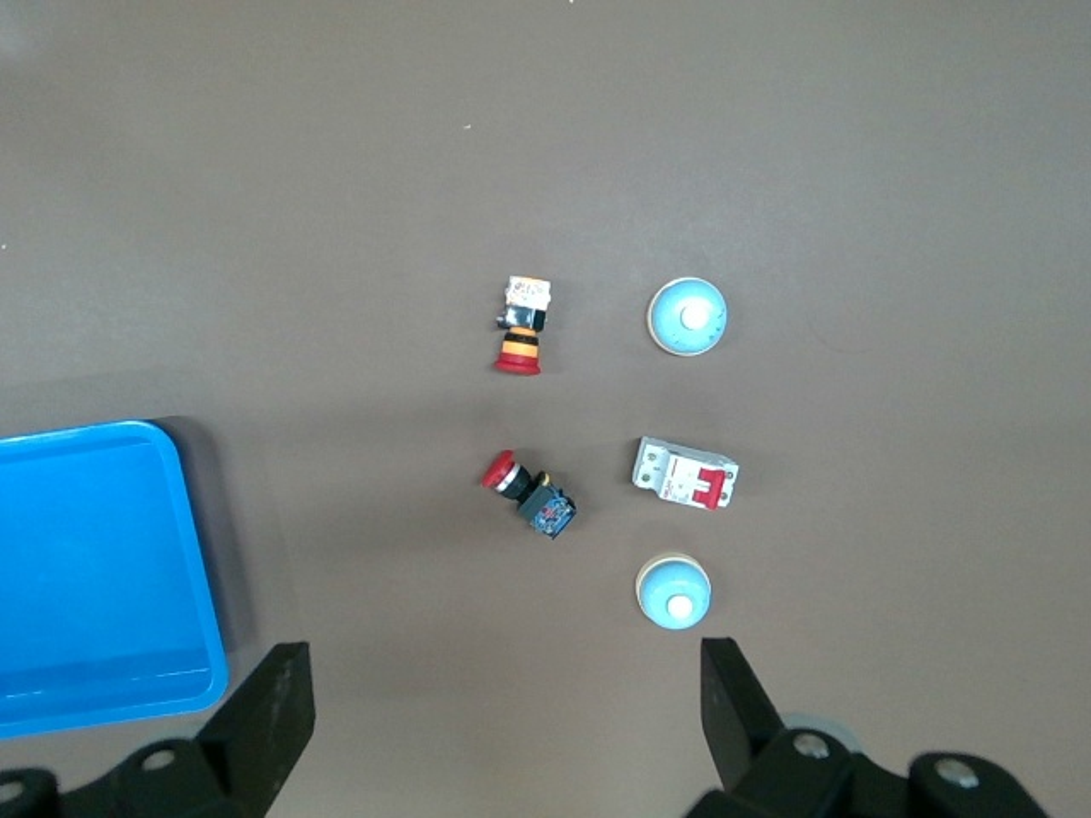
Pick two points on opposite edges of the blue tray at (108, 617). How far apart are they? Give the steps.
Real size ~ 26.2 cm
Edges: (75, 429), (116, 720)
Size in the image = sqrt((116 - 75)**2 + (720 - 429)**2) = 294 px
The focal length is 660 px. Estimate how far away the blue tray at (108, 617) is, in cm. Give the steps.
Distance = focal length * real size / size in the image = 660 * 26.2 / 294 = 58.8 cm
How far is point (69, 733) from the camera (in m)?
0.620
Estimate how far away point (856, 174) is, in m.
0.535
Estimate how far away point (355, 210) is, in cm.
54.6
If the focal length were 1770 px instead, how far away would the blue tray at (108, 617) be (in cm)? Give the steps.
Distance = focal length * real size / size in the image = 1770 * 26.2 / 294 = 157.7 cm
